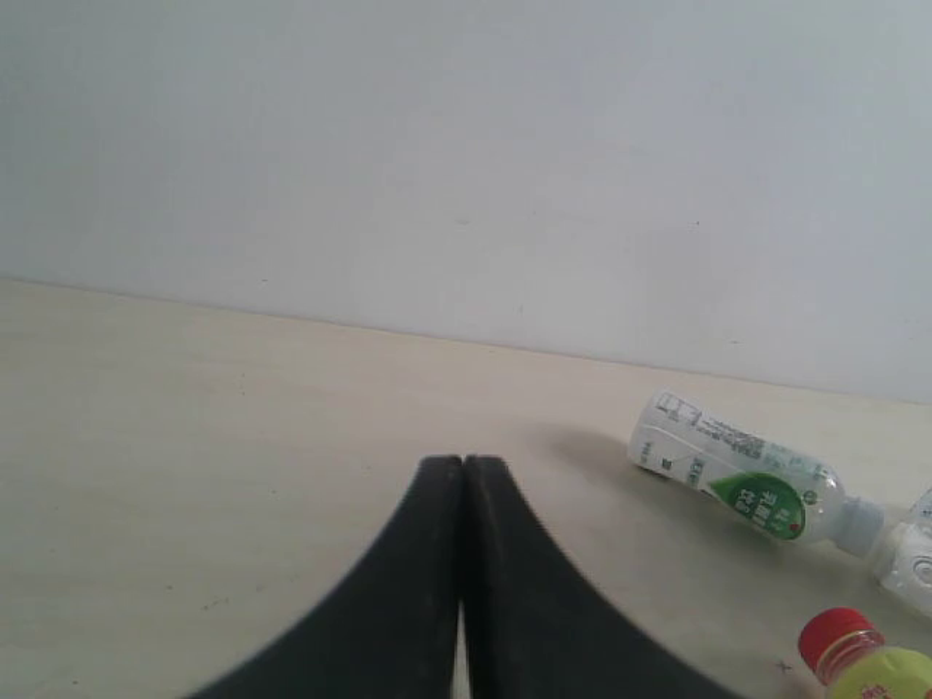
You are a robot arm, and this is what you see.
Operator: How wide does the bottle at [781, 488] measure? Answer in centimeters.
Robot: 5.6
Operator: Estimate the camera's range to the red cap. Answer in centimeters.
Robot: 38.0
